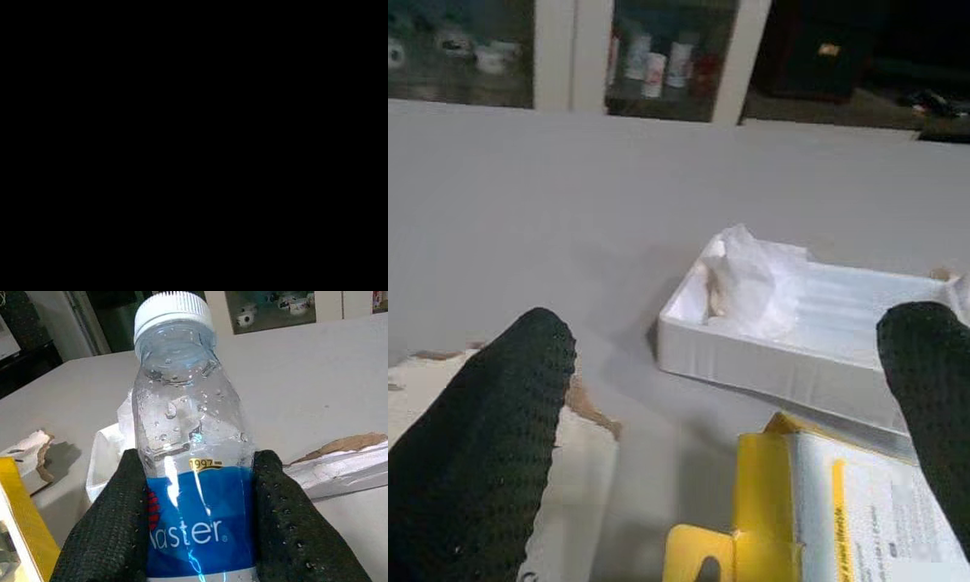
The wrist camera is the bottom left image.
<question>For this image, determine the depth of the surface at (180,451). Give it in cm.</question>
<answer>It's about 8.0 centimetres away.</answer>
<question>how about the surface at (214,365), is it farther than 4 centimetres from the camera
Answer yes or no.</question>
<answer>Yes.</answer>
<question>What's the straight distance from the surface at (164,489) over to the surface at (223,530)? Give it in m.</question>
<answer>Looks like 0.017 metres.</answer>
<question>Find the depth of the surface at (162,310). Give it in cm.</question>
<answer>Roughly 8.9 centimetres from the viewpoint.</answer>
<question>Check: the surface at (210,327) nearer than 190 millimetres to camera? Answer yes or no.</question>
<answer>Yes.</answer>
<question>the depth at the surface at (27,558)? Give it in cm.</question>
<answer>The depth is 15.4 centimetres.</answer>
